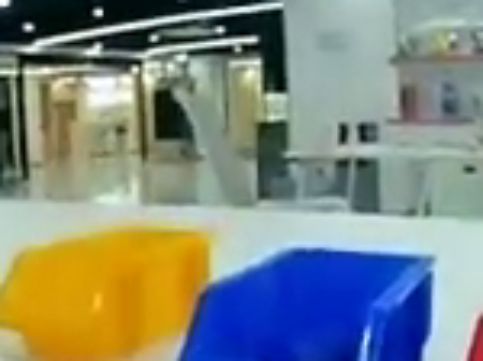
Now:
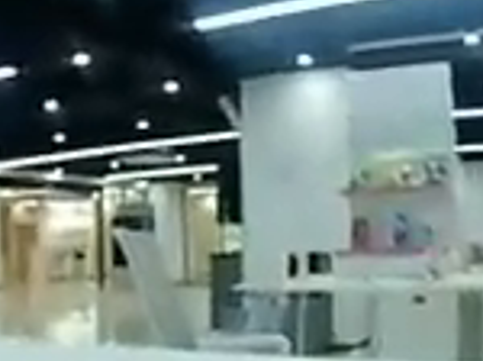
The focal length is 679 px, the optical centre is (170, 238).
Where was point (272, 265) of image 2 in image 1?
[319, 134]
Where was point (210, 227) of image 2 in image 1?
[254, 97]
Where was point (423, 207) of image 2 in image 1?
[471, 78]
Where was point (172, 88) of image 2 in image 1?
out of view
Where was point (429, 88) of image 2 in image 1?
out of view
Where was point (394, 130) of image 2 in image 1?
out of view
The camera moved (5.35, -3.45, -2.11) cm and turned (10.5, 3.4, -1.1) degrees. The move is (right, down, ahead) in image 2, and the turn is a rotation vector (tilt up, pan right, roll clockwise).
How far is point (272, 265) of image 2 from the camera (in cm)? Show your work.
Match in image 1: (319, 134)
Lens distortion: small
With the camera's turn undone = (319, 134) rotated by (-10.5, -3.4, 1.1) degrees = (277, 262)
Parallax in x = 277 - 272 = 5 px, too small to triangulate
Depth: about 488.5 cm
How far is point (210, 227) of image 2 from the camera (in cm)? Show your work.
Match in image 1: (254, 97)
Lens distortion: small
With the camera's turn undone = (254, 97) rotated by (-10.5, -3.4, 1.1) degrees = (213, 225)
Parallax in x = 213 - 210 = 3 px, too small to triangulate
Depth: about 486.3 cm
